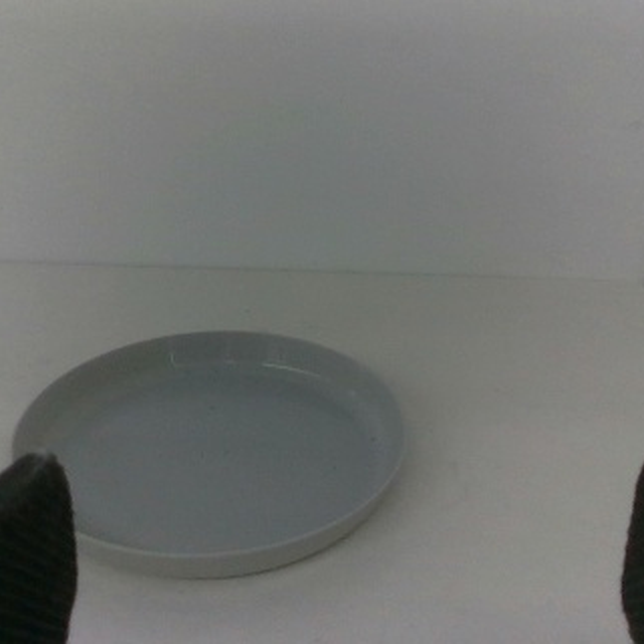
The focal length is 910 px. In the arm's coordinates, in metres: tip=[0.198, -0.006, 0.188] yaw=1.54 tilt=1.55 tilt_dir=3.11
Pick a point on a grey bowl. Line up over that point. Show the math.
Grey bowl: at (214, 447)
Spot straight below the gripper: below the picture
Gap right in the picture ~ -0.050 m
Gap up in the picture ~ 0.292 m
Picture right, in the arm's axes = (cos(yaw), sin(yaw)) = (cos(1.54), sin(1.54)) = (0.031, 1.000)
Picture up, in the arm's axes = (-sin(yaw), cos(yaw)) = (-1.000, 0.031)
Move = gap right * picture right + gap up * picture up = -0.050 * (0.031, 1.000) + 0.292 * (-1.000, 0.031) = (-0.294, -0.041) m
New position = tip + move = (0.198, -0.006) + (-0.294, -0.041) = (-0.096, -0.047) m
Length of the move = sqrt((-0.294)**2 + (-0.041)**2) = 0.297 m
Lined up to begin with (within 0.02 m)? 0.297 >= 0.02, so no
